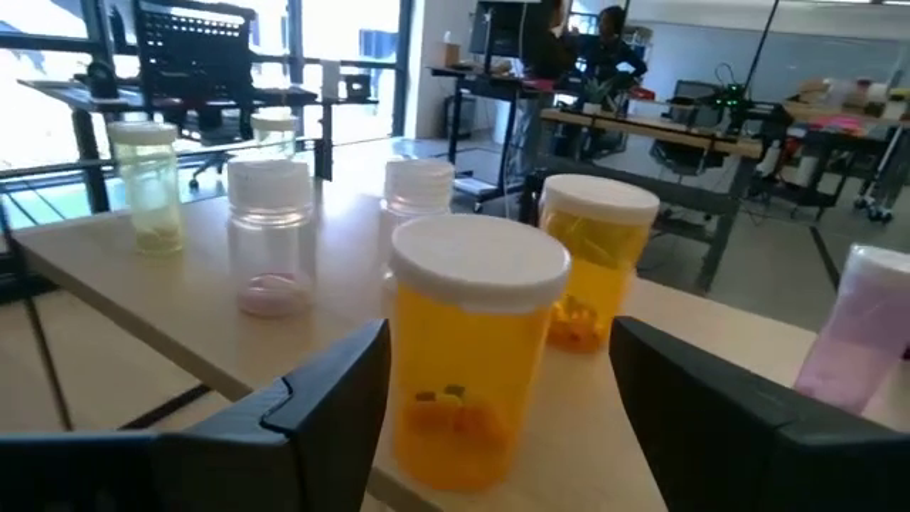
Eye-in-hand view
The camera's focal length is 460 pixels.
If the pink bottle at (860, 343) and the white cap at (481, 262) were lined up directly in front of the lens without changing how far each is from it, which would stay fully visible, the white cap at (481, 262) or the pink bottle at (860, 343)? the white cap
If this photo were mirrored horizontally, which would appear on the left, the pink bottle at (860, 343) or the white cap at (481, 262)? the pink bottle
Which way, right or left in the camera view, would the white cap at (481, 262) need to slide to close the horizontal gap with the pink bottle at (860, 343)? right
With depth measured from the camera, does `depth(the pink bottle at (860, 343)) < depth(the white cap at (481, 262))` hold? no
